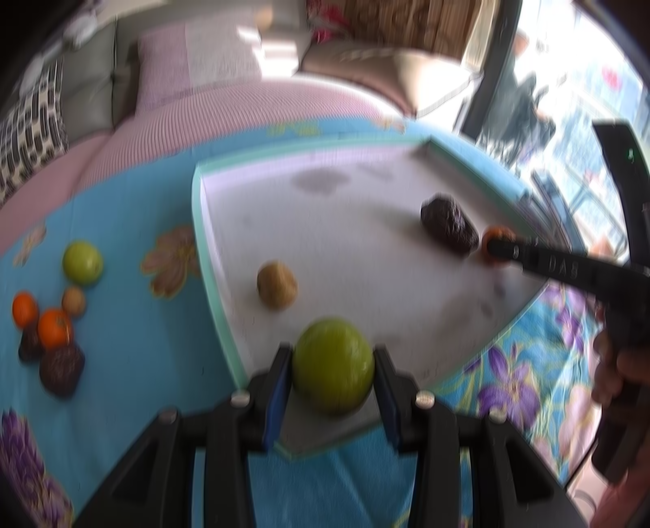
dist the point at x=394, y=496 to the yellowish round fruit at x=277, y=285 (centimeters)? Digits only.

13.5

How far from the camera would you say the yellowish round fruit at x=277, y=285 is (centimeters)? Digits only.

13.5

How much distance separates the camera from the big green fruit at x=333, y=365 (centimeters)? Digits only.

9.7

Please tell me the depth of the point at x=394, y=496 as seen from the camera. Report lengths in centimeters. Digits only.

9.5

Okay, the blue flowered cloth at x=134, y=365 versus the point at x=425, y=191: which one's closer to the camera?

blue flowered cloth at x=134, y=365

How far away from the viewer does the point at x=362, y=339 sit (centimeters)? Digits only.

11.1

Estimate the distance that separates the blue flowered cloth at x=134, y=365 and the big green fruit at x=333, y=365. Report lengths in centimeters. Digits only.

12.7

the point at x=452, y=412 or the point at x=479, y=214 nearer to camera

point at x=452, y=412

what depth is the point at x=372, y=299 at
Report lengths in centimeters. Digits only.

16.1

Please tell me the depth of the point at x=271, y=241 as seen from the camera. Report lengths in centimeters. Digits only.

17.9

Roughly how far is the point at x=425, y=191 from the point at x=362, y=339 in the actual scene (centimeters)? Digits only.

20.4

